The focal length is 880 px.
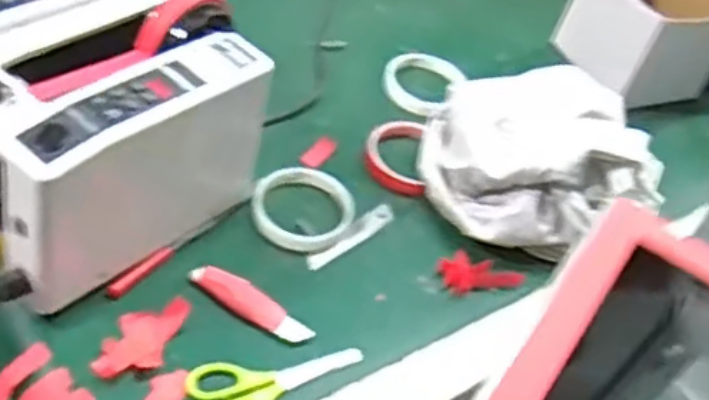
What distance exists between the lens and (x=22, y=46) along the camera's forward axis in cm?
62.1

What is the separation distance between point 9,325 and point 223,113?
0.944 ft

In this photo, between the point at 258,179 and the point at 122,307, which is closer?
the point at 122,307

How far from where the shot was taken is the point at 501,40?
1028mm

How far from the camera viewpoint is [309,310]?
691 millimetres

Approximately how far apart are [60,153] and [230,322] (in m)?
0.19

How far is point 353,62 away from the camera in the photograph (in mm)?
932

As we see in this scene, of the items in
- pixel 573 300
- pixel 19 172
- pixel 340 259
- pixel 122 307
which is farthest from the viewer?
pixel 340 259

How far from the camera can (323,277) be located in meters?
0.72

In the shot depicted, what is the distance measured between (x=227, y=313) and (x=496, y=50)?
49.5 cm

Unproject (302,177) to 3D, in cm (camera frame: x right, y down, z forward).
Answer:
(-4.6, -1.9, 77.1)

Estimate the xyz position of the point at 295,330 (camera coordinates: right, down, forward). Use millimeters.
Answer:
(-45, 99, 671)

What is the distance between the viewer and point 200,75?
637mm

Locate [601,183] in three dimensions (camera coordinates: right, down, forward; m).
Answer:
(0.211, -0.014, 0.764)

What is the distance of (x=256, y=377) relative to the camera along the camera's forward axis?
0.64 m

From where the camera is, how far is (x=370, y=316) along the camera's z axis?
2.292 ft

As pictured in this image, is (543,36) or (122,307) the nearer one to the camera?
(122,307)

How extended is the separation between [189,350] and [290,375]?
0.08m

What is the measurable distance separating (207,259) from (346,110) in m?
0.24

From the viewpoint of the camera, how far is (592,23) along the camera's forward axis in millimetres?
973

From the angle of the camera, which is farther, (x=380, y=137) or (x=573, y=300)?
(x=380, y=137)

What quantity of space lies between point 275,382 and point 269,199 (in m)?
0.18

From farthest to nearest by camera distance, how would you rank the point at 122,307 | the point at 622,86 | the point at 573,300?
the point at 622,86
the point at 122,307
the point at 573,300
